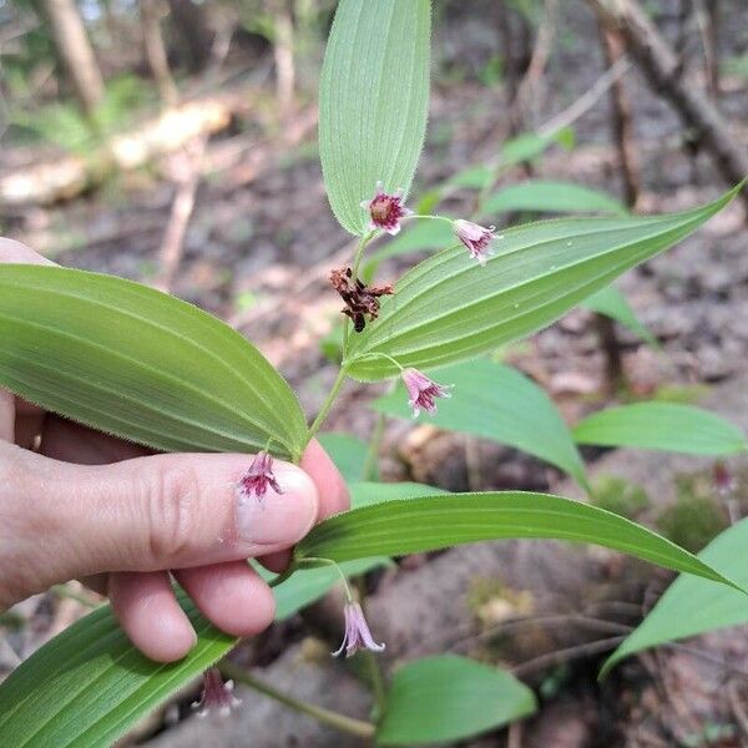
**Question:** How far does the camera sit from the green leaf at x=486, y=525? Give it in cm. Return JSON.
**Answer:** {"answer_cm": 23.3}

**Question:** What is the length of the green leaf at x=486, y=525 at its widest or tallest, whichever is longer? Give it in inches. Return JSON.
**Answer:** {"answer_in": 3.3}

